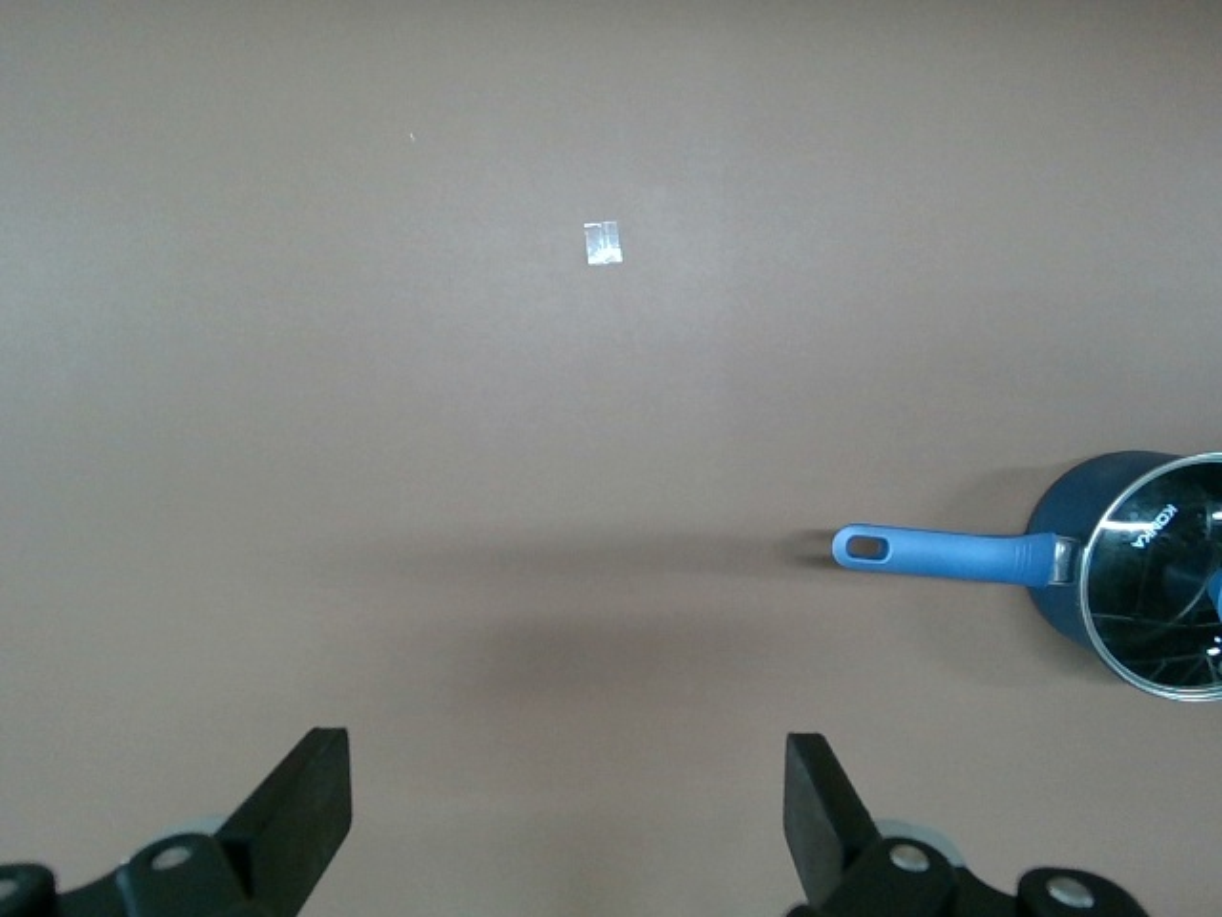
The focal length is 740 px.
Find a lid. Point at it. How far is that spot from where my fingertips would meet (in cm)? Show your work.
Where the fingertips would meet: at (570, 746), depth ≈ 16.4 cm
Lid: at (1152, 558), depth ≈ 50.6 cm
Ahead = object depth − fingertip depth = 50.6 − 16.4 = 34.2 cm
Right of the fingertips ≈ 38.0 cm
Down from the fingertips ≈ 0.1 cm
Straight-line distance = √(ahead² + right² + down²) = √(34.2² + 38.0² + 0.1²) = 51.1 cm
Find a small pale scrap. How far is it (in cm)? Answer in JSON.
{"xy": [600, 234], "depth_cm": 55.0}
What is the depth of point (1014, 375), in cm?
56.4
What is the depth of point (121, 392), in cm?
56.5
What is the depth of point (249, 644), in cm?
59.1
